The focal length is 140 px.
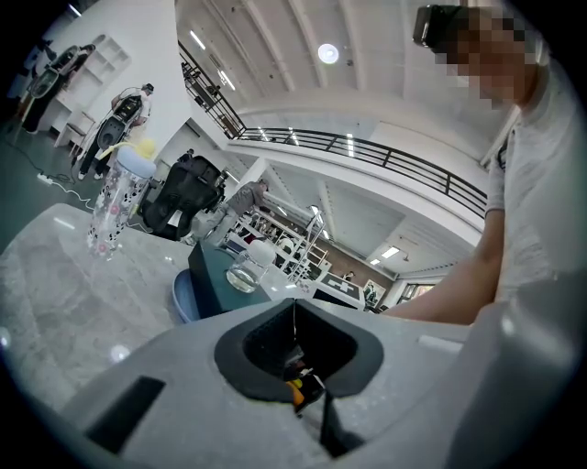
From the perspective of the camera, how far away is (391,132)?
2503mm

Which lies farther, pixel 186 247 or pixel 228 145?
pixel 228 145

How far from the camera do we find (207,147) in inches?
166.83

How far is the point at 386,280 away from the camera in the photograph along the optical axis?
14.226 ft

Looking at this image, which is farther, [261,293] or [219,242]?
[219,242]

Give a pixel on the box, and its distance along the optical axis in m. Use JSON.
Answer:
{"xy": [216, 276], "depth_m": 0.255}

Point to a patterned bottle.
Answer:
[114, 206]

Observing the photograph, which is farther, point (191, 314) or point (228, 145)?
point (228, 145)

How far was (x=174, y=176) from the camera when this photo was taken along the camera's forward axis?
0.909 m

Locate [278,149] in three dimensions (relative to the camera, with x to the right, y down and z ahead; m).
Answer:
(-0.353, -1.944, 3.062)

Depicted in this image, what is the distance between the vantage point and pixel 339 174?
2.317 m

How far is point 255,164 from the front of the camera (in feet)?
11.022

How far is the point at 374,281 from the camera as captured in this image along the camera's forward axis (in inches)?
175.91

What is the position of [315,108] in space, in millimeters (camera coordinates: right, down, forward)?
(648, -3589, 3280)

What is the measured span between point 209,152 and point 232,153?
1.161 metres

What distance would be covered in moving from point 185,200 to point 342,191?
3106 millimetres

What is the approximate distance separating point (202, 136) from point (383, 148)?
558.6cm

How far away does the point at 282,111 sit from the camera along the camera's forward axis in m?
3.821

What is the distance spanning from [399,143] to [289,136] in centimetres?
278.6
